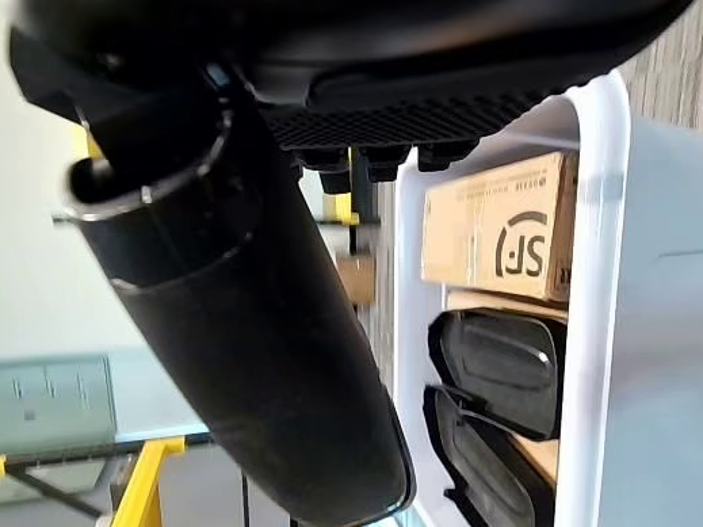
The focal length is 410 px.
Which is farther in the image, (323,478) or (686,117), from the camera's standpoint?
(686,117)

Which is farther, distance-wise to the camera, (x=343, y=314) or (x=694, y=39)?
(x=694, y=39)

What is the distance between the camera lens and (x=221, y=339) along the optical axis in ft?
0.201

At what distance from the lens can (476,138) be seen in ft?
0.280

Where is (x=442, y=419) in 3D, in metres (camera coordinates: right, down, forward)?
(0.138, 0.236, 0.604)

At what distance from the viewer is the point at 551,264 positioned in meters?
0.390

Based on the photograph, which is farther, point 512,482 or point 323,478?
point 512,482

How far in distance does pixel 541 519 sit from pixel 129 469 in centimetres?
88.5

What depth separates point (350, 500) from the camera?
0.081 m

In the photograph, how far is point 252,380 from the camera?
0.213ft

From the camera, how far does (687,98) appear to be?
0.683m

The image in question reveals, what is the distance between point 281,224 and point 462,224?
1.544 feet

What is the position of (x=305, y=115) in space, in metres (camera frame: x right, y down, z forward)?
(-0.007, -0.024, 0.068)

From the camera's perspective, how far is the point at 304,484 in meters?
0.077

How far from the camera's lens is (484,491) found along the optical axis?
0.490 m

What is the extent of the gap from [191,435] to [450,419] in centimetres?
73.6

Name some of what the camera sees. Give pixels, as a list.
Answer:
- box (669, 386)

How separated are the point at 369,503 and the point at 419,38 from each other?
84mm
